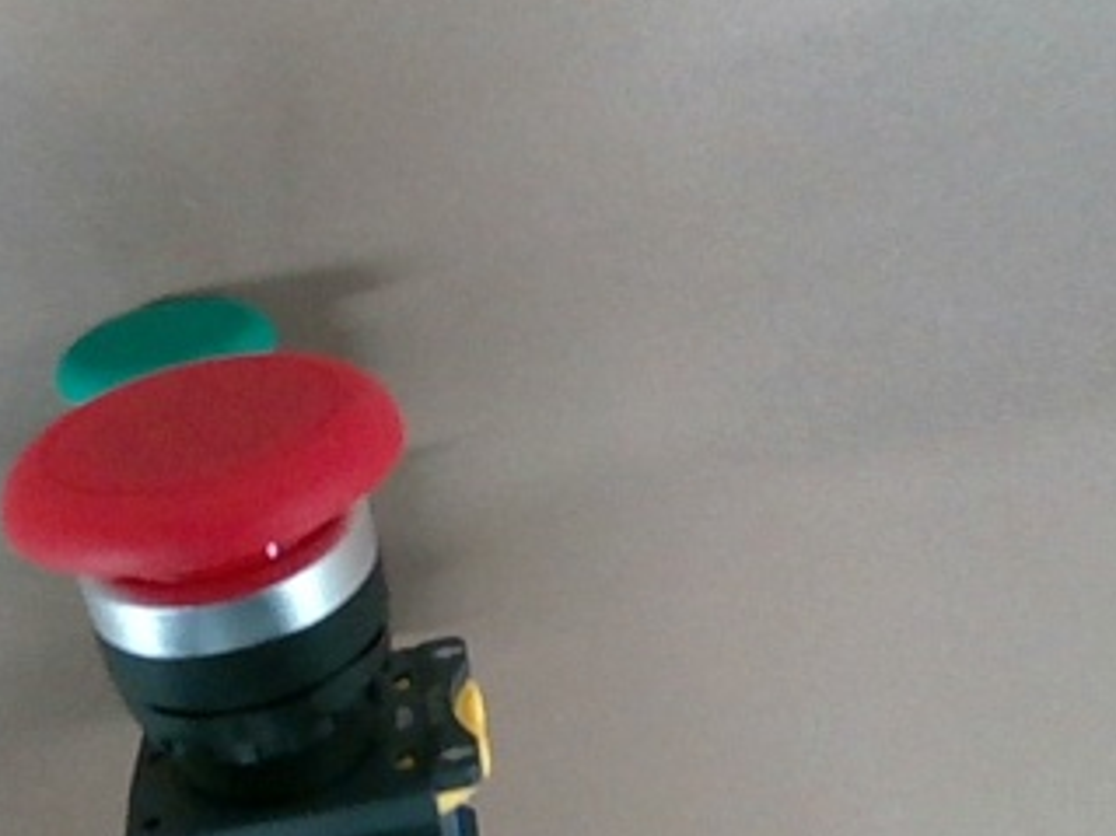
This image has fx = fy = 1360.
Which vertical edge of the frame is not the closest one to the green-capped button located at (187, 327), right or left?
right
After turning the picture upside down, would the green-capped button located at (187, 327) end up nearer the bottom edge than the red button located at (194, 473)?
yes
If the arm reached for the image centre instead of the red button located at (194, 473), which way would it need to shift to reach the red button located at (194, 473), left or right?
left
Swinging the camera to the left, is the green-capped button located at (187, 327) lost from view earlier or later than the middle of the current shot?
later
